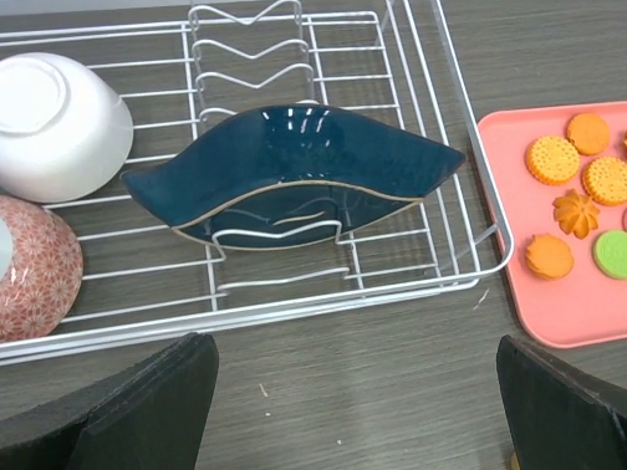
To hide the white bowl at <49, 128>, which half of the photo should you cover, the left or right?
a: right b: left
b
Suppose you trimmed away the left half of the picture. Would most of the patterned bowl at <24, 250> remain?
a: yes b: no
b
